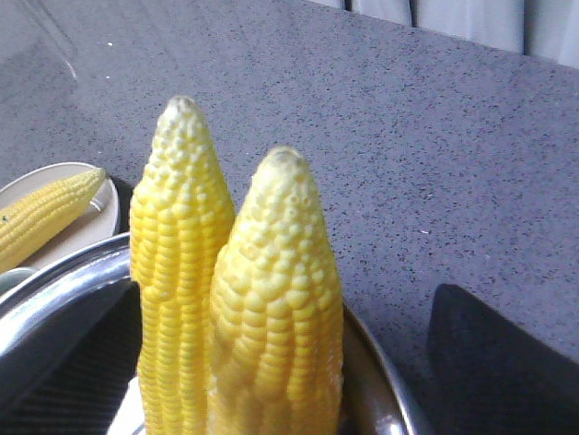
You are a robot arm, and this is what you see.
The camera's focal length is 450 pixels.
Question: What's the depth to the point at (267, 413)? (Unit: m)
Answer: 0.143 m

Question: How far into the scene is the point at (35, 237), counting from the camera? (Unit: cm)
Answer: 42.1 cm

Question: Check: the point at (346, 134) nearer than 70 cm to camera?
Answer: Yes

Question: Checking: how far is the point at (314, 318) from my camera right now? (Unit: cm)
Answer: 12.8 cm

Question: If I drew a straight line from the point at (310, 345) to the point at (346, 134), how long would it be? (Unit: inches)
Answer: 12.4 in

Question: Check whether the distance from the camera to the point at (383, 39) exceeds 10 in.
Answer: Yes

